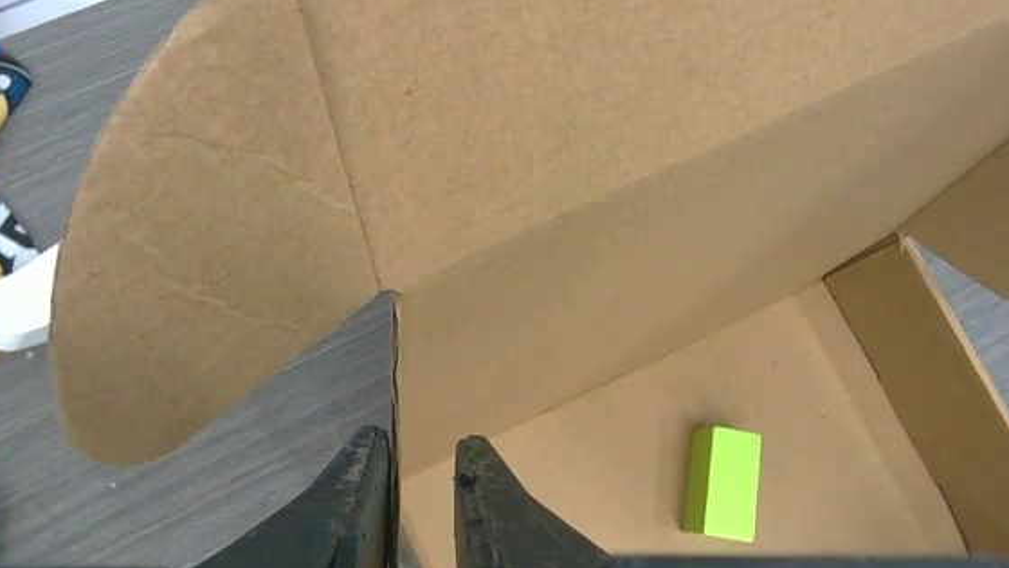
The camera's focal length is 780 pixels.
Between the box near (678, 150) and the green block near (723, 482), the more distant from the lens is the green block.
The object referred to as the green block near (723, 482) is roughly 5.1cm long.
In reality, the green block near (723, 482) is 3.1cm wide.
